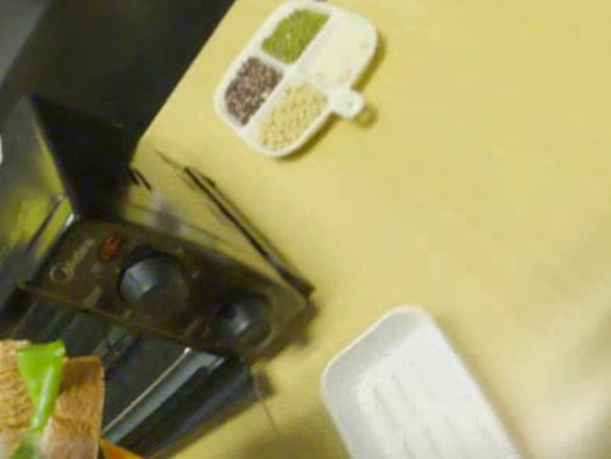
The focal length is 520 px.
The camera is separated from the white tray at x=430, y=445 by 0.27 m.
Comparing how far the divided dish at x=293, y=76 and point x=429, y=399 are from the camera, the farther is the divided dish at x=293, y=76.
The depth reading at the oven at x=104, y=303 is 0.25 m.
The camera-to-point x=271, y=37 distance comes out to 0.47 m.
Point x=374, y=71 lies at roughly 0.40 m from the camera.
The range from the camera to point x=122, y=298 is 0.26 m.
